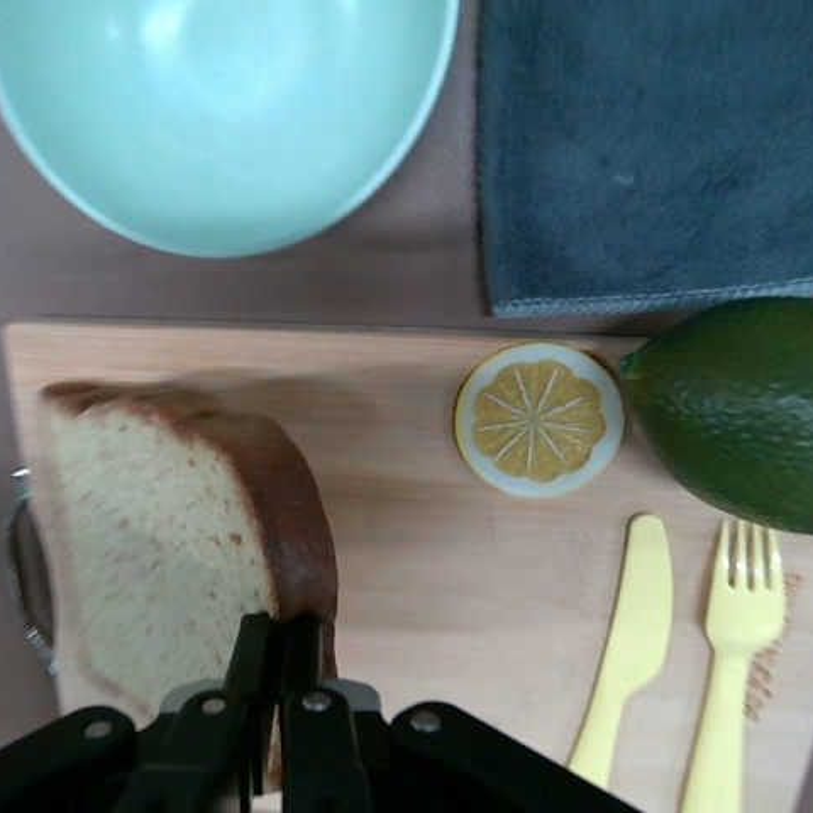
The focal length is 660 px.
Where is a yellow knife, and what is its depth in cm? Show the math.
Location: (636, 647)
Edge pixels: (607, 646), (663, 660)
Apparent span = √((663 − 607)² + (660 − 646)²) = 58 px
Actual span ≈ 2.2 cm
Distance from the camera = focal length × actual span / apparent span = 660 × 2.2 / 58 = 25.0 cm
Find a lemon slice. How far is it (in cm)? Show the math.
Location: (537, 415)
Edge pixels: (454, 420), (622, 420)
Apparent span = 622 − 454 = 168 px
Actual span ≈ 5.8 cm
Distance from the camera = focal length × actual span / apparent span = 660 × 5.8 / 168 = 22.8 cm
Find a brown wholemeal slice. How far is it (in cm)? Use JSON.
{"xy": [180, 515], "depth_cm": 16.0}
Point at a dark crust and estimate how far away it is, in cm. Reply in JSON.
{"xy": [275, 473], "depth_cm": 15.1}
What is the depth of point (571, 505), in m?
0.245
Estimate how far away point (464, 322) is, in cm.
24.0
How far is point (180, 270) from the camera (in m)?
0.248
